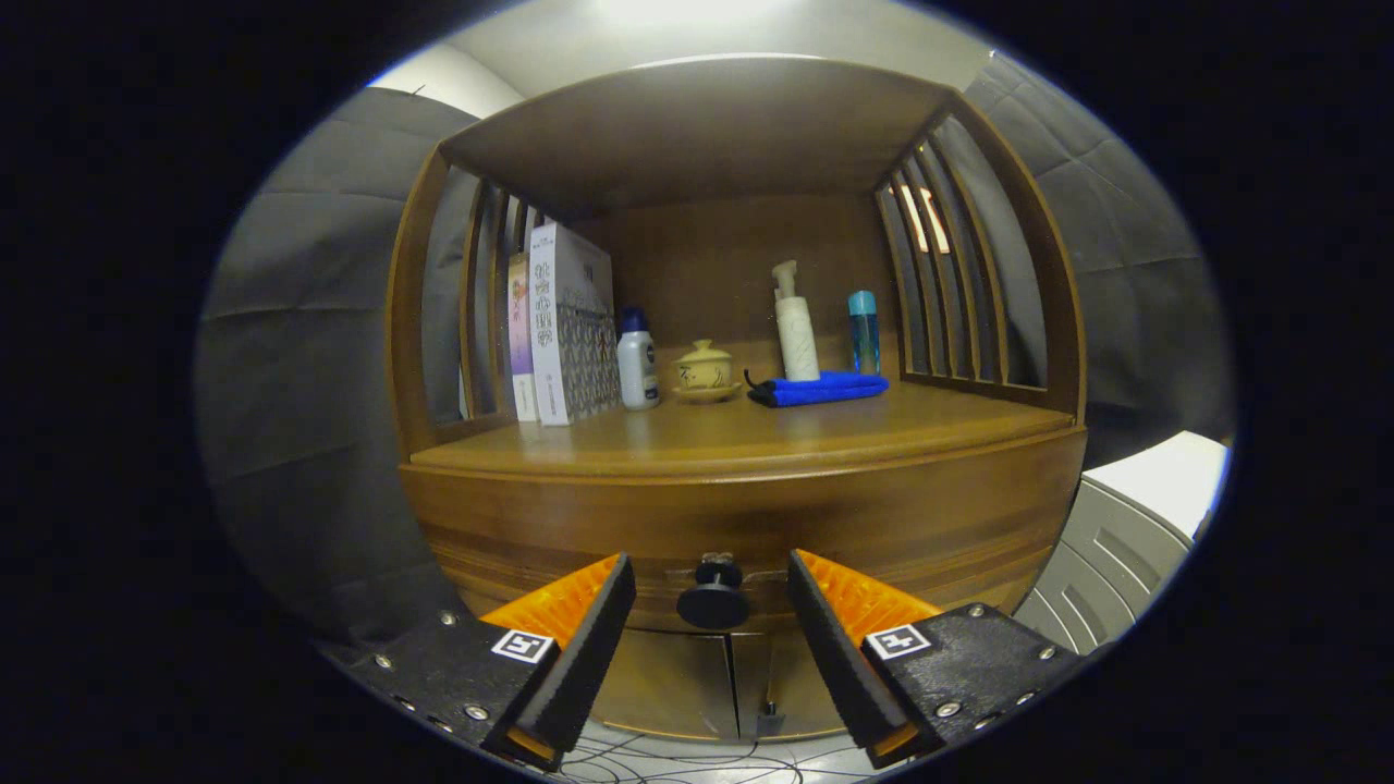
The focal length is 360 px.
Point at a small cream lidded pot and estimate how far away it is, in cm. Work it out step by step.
Pixel: (705, 370)
Opposite edges: (675, 370), (733, 370)
Apparent size = 733 - 675 = 58 px
Physical size: about 6.7 cm
Distance from the camera = focal length * physical size / apparent size = 360 * 6.7 / 58 = 41.6 cm
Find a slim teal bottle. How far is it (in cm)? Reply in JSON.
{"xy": [864, 332], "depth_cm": 40.7}
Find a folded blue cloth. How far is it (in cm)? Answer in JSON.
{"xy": [822, 389], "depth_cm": 35.1}
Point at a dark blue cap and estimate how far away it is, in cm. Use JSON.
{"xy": [634, 320], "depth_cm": 39.9}
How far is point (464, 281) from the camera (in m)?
0.29
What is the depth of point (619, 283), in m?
0.52
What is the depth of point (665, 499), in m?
0.19
